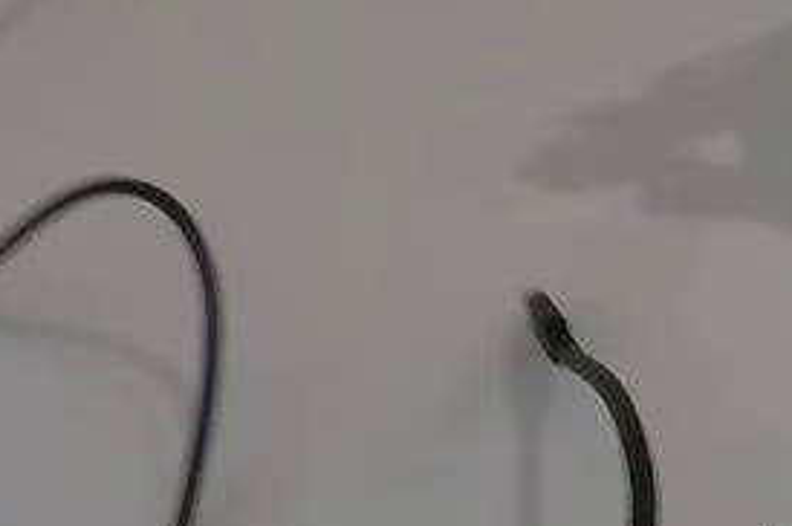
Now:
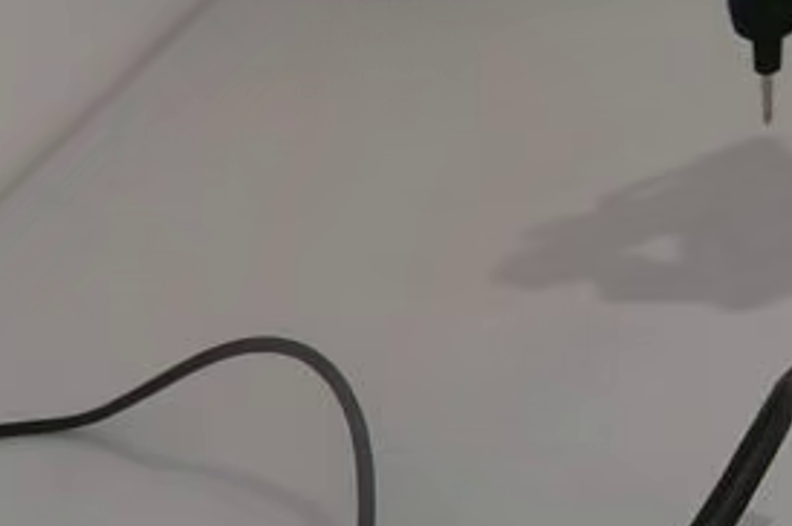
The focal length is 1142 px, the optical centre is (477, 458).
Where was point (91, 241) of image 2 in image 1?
[199, 142]
